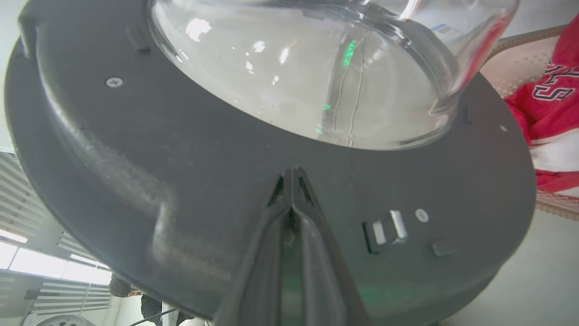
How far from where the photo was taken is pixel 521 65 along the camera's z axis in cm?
36.2

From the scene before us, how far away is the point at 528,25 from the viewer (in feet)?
1.172

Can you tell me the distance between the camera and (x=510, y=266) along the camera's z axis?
1.381 feet

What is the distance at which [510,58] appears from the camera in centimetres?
35.7

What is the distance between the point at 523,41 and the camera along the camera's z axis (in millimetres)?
319

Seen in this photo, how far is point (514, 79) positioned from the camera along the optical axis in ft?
1.290
